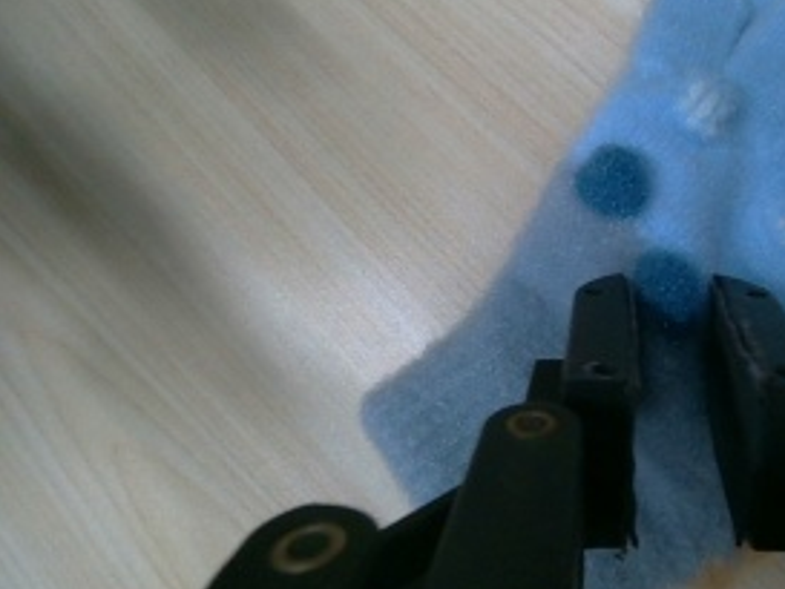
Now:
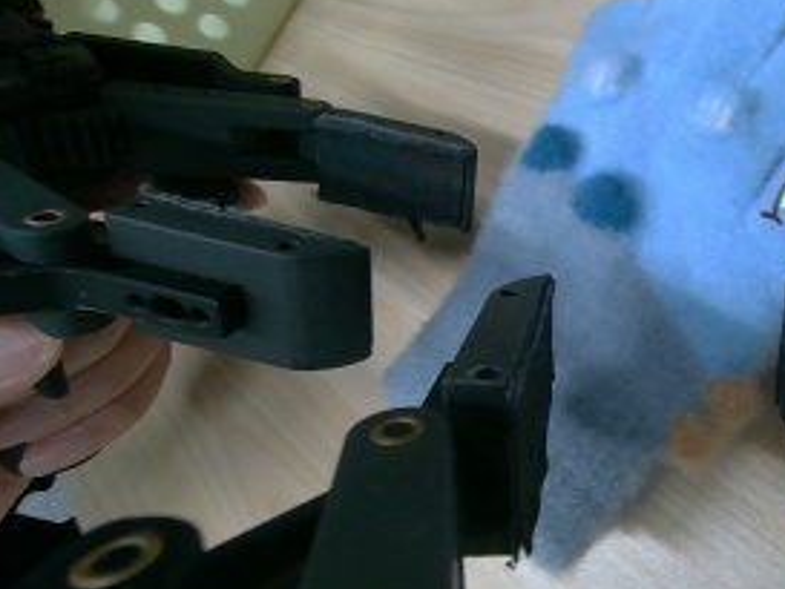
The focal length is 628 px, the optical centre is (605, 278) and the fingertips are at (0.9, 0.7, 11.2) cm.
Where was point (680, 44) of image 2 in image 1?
out of view
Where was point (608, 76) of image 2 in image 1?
[712, 112]
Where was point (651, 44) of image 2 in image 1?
[757, 86]
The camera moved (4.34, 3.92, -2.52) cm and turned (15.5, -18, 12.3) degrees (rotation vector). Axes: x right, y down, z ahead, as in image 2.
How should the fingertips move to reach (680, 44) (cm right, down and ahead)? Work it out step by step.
Same point in image 1: out of view, so can't triangulate
Depth by eye ≈ 14.3 cm
Right of the camera = (x - centre x) · depth / focal length = (680 - 605) · 14.3 / 628 = 1.7 cm
Down from the camera = (y - centre y) · depth / focal length = (44 - 278) · 14.3 / 628 = -5.3 cm
From the fingertips = (right, down, depth) - fingertips = (1.7, -5.3, 14.3) - (0.9, 0.7, 11.2) = (0.8, -6.0, 3.1) cm
If I closed now, would that point be between the fingertips? no
